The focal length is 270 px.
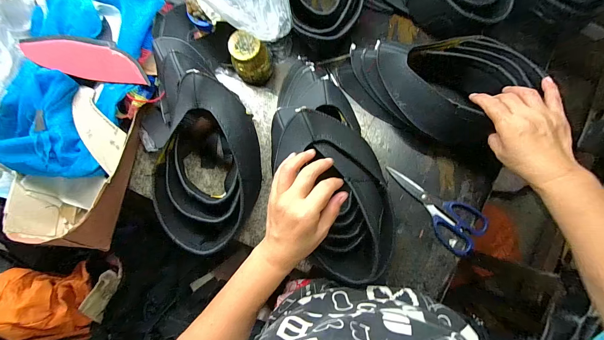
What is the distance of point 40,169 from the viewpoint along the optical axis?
429 mm

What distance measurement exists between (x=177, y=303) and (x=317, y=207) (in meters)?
0.571

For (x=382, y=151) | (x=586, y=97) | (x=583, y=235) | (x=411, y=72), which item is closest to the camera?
(x=583, y=235)

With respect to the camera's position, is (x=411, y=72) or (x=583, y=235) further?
(x=411, y=72)

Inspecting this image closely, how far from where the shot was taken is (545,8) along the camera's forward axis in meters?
0.439

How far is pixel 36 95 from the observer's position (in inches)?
17.28

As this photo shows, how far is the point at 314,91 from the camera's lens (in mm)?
453

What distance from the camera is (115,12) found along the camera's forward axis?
473mm

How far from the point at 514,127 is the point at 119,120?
0.587m

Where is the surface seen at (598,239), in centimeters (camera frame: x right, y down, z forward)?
(30.7, 7.2, 28.1)

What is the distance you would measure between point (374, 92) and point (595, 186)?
308 mm

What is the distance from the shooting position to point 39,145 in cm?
42.3

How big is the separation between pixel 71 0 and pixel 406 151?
24.87 inches

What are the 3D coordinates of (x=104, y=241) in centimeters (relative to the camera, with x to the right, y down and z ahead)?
(-34.1, 12.3, 46.6)

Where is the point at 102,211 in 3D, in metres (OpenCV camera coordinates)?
(-0.321, 0.067, 0.436)

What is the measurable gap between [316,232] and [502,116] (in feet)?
0.935

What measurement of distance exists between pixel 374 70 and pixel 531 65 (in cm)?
22.1

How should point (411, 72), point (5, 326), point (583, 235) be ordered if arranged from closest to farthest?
point (583, 235) < point (411, 72) < point (5, 326)

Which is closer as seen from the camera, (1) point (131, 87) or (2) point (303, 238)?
(2) point (303, 238)

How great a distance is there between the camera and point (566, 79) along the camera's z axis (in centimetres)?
117.9

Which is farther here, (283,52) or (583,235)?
(283,52)

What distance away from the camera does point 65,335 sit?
25.42 inches

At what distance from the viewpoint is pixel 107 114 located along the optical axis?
445mm
